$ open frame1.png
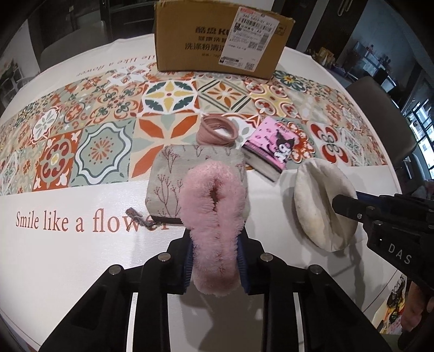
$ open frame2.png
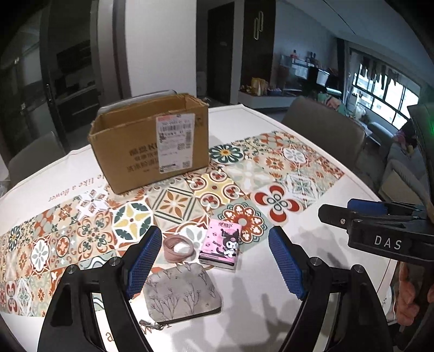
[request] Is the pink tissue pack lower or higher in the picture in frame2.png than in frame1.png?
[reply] Lower
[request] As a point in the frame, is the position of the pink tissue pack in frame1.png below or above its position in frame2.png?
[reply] Above
